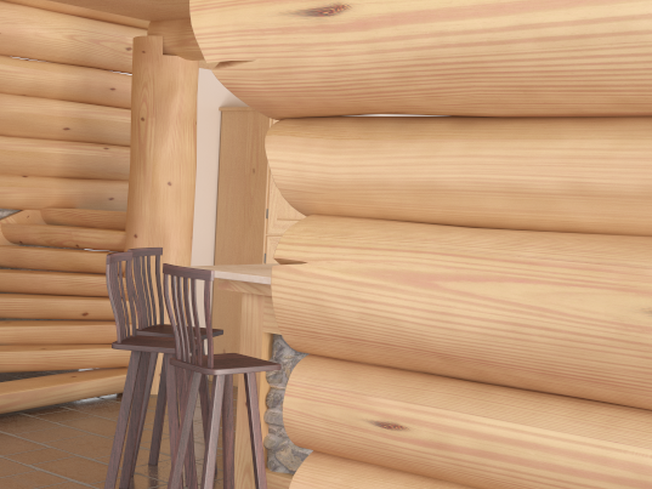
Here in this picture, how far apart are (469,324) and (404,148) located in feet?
1.99

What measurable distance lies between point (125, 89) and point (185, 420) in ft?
17.9

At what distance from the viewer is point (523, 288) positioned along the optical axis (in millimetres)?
2895

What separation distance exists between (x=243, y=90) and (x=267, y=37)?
0.23 m

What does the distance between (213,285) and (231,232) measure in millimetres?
523

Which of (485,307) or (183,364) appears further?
(183,364)

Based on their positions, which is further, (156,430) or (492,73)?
(156,430)

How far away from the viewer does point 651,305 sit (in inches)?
105

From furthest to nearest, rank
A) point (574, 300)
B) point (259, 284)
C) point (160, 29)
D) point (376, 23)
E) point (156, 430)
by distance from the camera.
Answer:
point (160, 29) → point (156, 430) → point (259, 284) → point (376, 23) → point (574, 300)

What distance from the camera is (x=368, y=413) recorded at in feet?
10.6

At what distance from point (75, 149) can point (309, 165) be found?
21.6 feet

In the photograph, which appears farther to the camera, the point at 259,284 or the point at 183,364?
the point at 259,284

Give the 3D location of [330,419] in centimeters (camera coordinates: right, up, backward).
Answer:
(1, -54, -333)

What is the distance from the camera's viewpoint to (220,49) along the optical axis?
3537mm

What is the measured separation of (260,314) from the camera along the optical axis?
5758mm

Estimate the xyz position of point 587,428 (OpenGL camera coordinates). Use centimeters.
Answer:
(68, -48, -283)

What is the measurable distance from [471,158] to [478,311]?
1.50ft

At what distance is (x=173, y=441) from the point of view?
18.6 feet

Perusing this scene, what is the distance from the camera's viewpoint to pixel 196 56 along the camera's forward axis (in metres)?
8.56

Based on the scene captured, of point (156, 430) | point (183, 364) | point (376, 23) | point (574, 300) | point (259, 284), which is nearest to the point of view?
point (574, 300)

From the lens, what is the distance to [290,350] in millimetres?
5728

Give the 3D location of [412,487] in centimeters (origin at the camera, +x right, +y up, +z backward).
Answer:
(25, -71, -320)

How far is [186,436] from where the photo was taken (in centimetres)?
529
